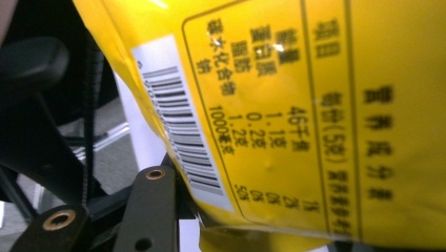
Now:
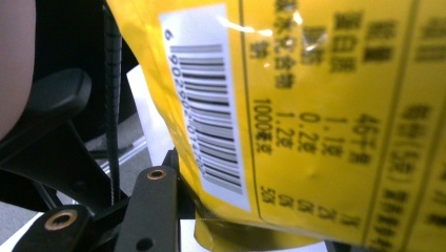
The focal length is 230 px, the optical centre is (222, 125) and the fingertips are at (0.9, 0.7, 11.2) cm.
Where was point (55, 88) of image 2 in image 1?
[26, 55]
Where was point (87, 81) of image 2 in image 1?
[64, 53]
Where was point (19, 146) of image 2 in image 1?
out of view
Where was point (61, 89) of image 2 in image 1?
[33, 57]
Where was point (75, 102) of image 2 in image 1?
[48, 72]
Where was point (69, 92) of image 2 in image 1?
[42, 61]
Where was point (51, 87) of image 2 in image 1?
[22, 53]
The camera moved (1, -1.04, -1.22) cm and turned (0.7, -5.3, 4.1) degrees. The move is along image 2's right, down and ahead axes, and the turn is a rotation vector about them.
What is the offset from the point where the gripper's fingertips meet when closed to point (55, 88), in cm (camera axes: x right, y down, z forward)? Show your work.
In image 1: (26, 55)
Lens distortion: small
With the camera's turn undone = (26, 55) rotated by (-0.7, 5.3, -4.1) degrees = (57, 75)
Disparity in y = 75 - 88 = -13 px
Pixels from centre = 75 - 125 = -50 px
Depth = (focal length * move down - pixels from centre * move ahead) / disparity = (230 * (-1.04) - (-50) * (-1.22)) / (-13) = (-239.2 - 61) / (-13) = -300.2 / (-13) = 23.1 cm
Right of the camera ≈ -17.0 cm
Down from the camera ≈ -3.8 cm
From the fingertips = (right, down, depth) - fingertips = (-17.0, -3.8, 23.1) - (0.9, 0.7, 11.2) = (-17.9, -4.5, 11.9) cm
Is that point where the fingertips would close? no
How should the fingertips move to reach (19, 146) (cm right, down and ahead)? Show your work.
In image 1: out of view, so can't triangulate
Depth by eye ≈ 21.8 cm
Right of the camera ≈ -19.5 cm
Down from the camera ≈ 2.0 cm
From the fingertips = (right, down, depth) - fingertips = (-19.5, 2.0, 21.8) - (0.9, 0.7, 11.2) = (-20.4, 1.3, 10.6) cm
Is that point where the fingertips would close? no
